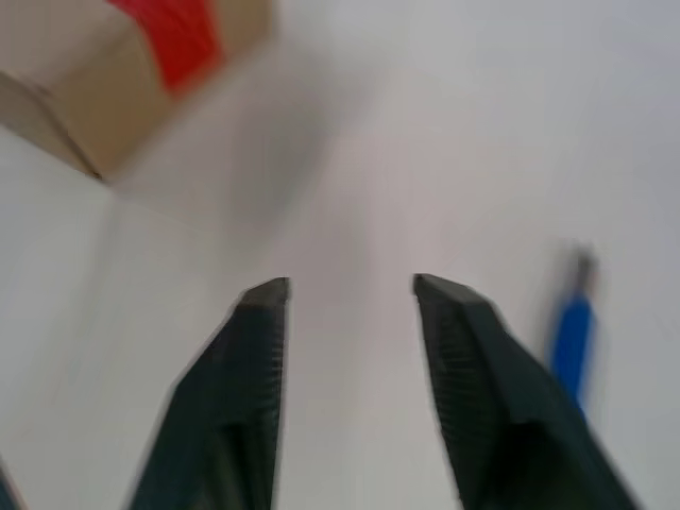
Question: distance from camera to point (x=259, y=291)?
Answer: 3.5in

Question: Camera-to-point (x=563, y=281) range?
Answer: 7.3in

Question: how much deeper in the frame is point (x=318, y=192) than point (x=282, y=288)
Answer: 4.7in

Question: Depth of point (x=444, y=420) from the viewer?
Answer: 3.1in

